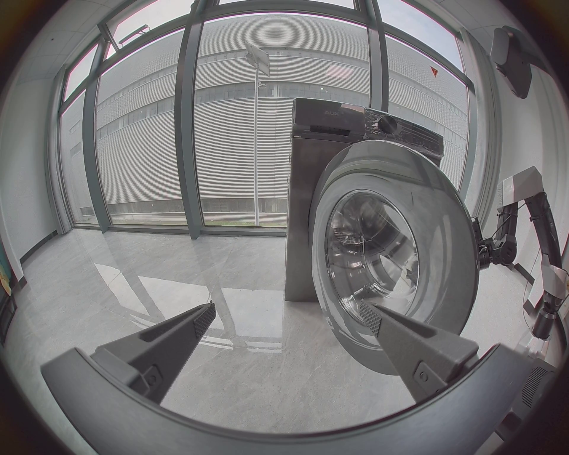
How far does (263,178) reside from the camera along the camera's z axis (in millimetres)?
1192

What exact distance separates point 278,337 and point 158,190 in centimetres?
154.5

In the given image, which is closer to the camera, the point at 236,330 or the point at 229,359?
the point at 229,359

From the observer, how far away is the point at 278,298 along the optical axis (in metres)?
0.75

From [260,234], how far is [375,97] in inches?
57.87

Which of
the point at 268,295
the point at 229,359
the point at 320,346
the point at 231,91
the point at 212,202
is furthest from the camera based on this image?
the point at 212,202

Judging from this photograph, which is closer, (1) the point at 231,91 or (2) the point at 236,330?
(2) the point at 236,330

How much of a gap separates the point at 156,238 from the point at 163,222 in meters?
0.19

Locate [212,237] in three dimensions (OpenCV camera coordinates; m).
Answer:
(-0.636, 0.088, 1.288)

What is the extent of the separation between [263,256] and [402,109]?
1698 mm

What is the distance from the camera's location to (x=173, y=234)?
1.29 meters

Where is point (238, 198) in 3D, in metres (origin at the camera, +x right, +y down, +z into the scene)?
(-0.387, -0.247, 1.262)

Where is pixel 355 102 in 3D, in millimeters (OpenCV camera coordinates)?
(544, -957, 911)

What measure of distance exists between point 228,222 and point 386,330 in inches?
55.83

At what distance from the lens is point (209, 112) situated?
948 mm

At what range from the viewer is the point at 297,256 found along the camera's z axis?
588 mm

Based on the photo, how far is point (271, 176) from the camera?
1183 millimetres

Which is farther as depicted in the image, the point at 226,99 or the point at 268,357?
the point at 226,99

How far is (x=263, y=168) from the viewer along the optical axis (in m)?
1.16

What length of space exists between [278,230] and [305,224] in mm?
817

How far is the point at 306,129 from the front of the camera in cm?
39.3

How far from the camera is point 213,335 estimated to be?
0.54m

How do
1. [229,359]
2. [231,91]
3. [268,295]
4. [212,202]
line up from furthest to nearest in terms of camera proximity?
1. [212,202]
2. [231,91]
3. [268,295]
4. [229,359]
